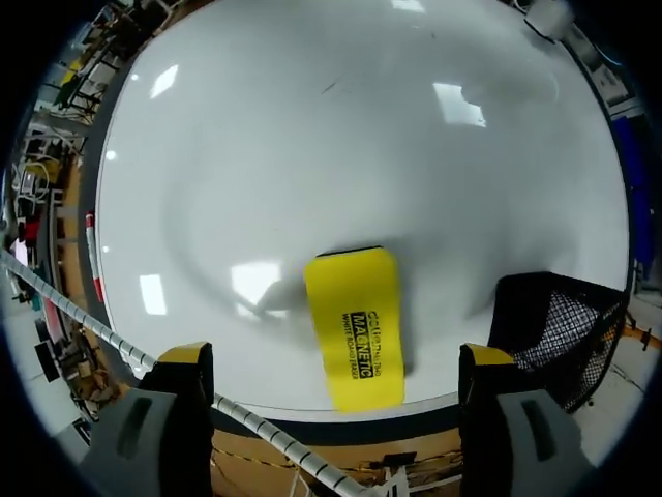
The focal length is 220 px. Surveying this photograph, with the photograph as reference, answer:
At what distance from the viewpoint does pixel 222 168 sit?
0.14 metres

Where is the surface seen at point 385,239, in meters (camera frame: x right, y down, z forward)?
(0.031, -0.009, 0.136)

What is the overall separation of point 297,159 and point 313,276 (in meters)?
0.08

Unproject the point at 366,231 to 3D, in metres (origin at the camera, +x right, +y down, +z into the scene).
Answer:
(0.019, -0.014, 0.136)

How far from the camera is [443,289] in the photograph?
13.6 cm

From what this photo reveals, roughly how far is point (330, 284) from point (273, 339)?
0.07 metres

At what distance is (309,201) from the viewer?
0.14 m

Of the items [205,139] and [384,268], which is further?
[205,139]

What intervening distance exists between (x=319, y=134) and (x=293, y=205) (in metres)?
0.05

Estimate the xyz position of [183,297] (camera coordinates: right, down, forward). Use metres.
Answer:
(-0.131, 0.038, 0.151)

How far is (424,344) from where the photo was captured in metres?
0.14

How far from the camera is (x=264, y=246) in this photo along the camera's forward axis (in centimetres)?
14.2

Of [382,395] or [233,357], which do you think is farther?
[233,357]

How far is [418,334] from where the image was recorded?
140 millimetres

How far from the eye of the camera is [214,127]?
0.14m

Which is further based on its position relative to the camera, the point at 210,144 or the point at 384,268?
the point at 210,144

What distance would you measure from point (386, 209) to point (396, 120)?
66 mm

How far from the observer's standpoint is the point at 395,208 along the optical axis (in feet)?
0.44

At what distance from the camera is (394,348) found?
0.12 metres

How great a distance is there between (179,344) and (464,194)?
275mm

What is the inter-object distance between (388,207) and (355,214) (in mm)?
22
